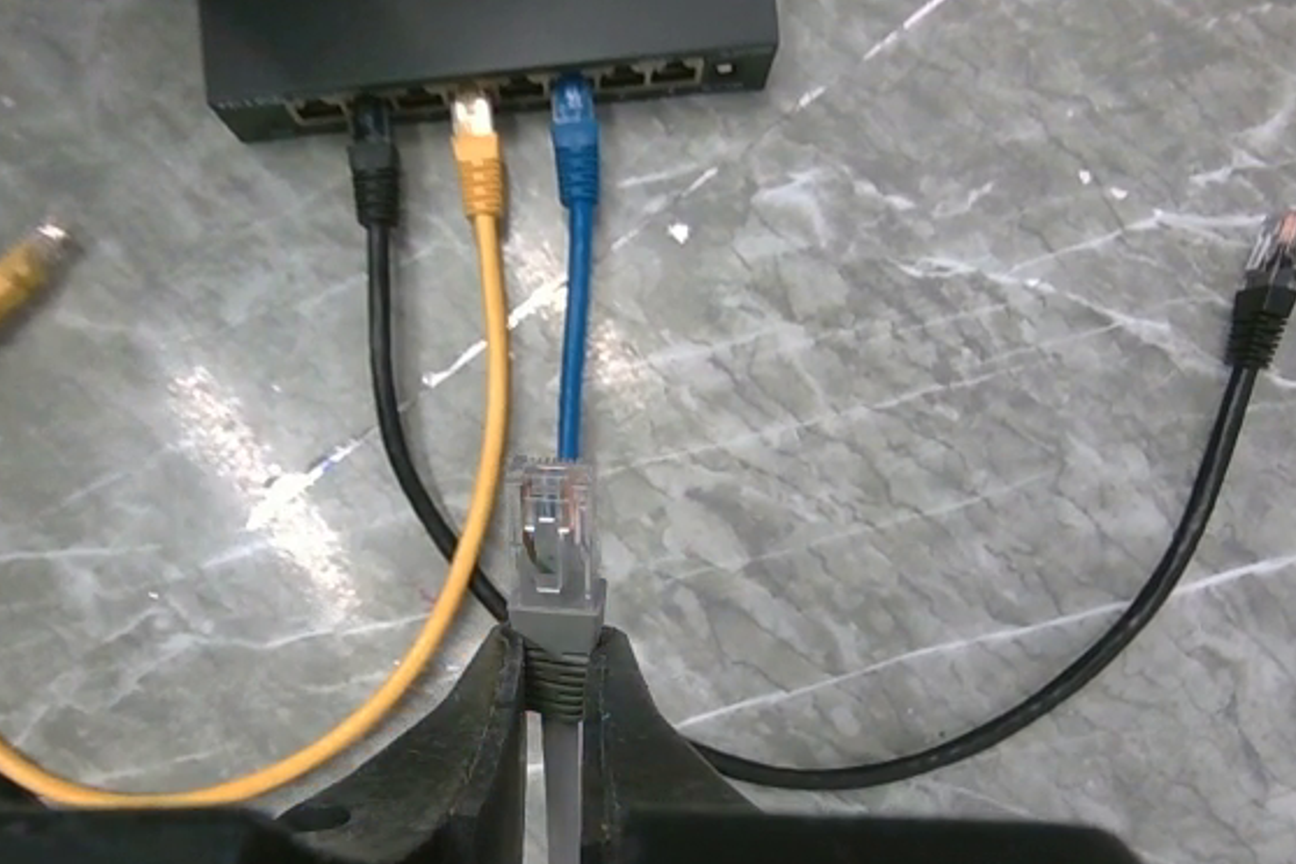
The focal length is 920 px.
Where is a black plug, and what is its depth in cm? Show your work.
Pixel: (375, 152)
Edges: (370, 98), (377, 225)
Size in pixels = sqrt((377 - 370)^2 + (225 - 98)^2) = 127 px
True size: about 3.5 cm
Distance from the camera = focal length * true size / size in pixels = 920 * 3.5 / 127 = 25.4 cm
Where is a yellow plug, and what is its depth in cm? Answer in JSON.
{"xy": [3, 284], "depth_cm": 26.1}
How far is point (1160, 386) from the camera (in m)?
0.267
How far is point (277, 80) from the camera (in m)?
0.249
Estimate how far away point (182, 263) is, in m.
0.274
